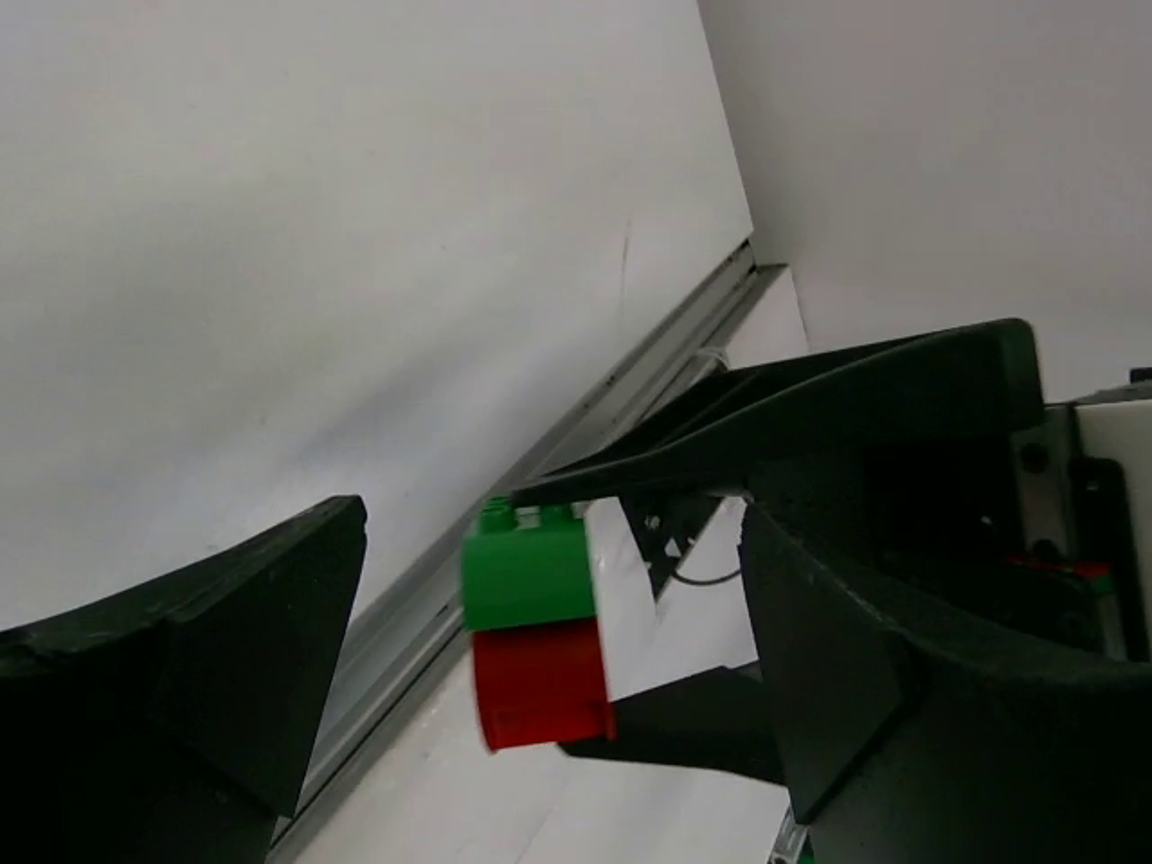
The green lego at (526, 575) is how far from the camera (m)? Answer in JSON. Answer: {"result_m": 0.171}
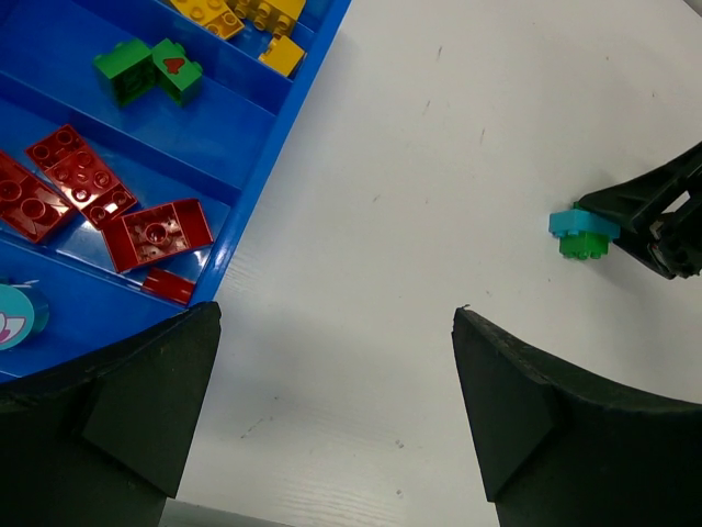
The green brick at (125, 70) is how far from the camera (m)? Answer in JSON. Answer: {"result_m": 0.261}
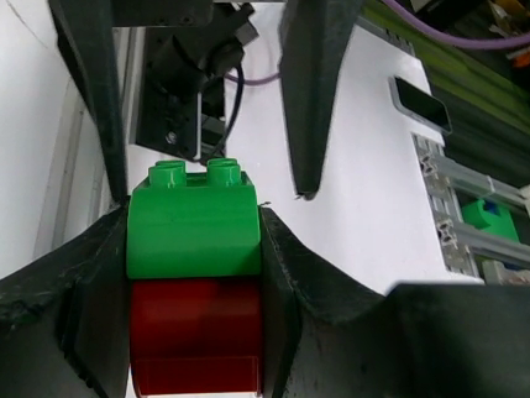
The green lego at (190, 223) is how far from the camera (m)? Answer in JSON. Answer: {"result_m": 0.115}
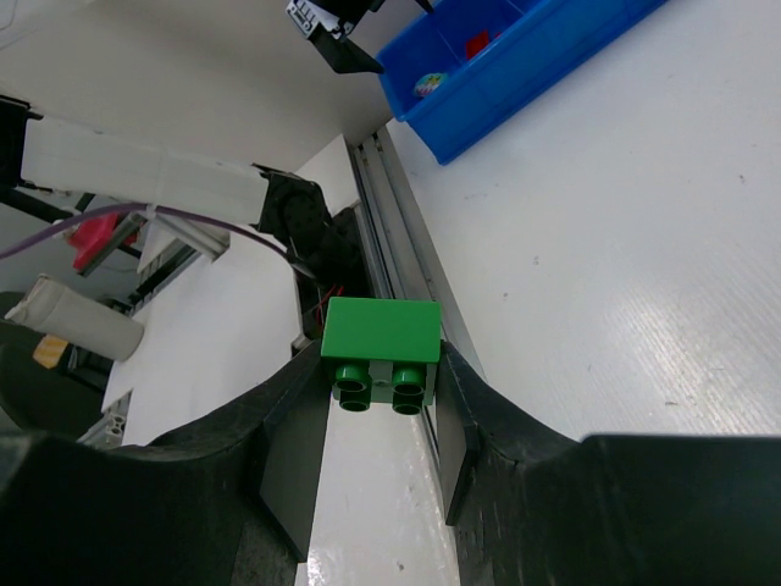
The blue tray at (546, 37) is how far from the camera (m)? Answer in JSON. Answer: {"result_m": 0.487}
